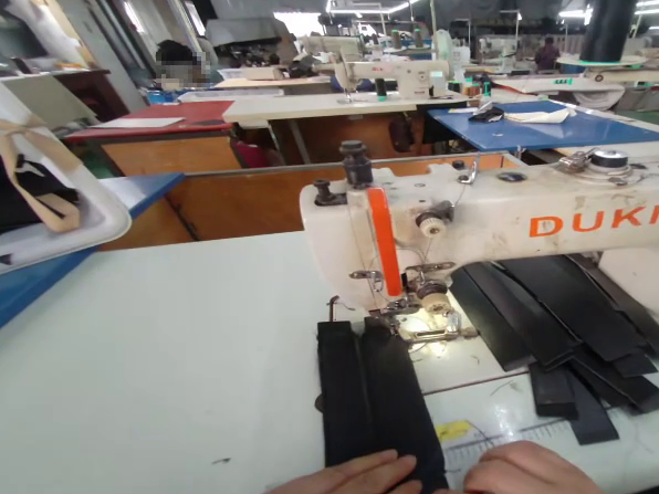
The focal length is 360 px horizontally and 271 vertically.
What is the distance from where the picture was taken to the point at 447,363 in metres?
0.32

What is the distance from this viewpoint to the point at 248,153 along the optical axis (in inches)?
68.17

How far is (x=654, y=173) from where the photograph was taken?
0.20 metres

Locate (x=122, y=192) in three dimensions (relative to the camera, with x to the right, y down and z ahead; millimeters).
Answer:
(-763, -288, 1797)

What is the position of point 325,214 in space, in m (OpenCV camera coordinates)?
(-0.001, -0.027, 0.237)

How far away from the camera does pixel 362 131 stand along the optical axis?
2.00 m

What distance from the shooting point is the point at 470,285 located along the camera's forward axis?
1.347ft

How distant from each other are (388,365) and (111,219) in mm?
521

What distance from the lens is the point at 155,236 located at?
3.470ft

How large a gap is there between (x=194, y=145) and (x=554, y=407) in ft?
5.88

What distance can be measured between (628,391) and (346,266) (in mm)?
266

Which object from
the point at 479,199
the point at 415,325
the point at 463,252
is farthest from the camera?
the point at 415,325

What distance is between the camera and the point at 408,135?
1.85m

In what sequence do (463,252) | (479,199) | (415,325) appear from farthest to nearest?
(415,325)
(463,252)
(479,199)

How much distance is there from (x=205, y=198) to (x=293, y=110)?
0.90 metres

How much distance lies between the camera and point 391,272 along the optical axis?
215 mm

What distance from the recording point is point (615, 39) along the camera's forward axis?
0.38m

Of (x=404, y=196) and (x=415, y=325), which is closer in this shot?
(x=404, y=196)

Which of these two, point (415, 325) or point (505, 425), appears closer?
point (505, 425)

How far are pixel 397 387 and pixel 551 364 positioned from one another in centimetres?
14.1

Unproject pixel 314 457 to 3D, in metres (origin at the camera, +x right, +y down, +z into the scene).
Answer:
(-0.009, 0.205, 0.281)

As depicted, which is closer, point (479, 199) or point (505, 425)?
point (479, 199)

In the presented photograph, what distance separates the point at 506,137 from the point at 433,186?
1.21 m
